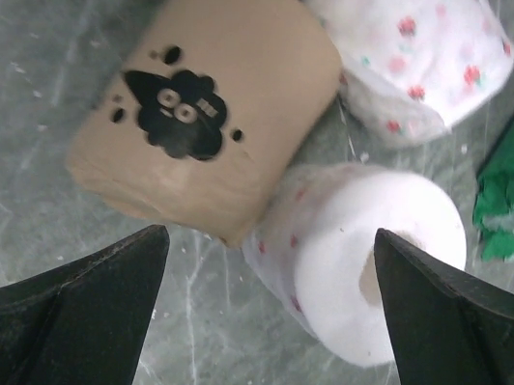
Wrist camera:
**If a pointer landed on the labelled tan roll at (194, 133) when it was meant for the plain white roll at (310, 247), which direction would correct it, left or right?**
right

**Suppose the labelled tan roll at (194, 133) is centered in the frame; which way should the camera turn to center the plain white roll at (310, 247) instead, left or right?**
right

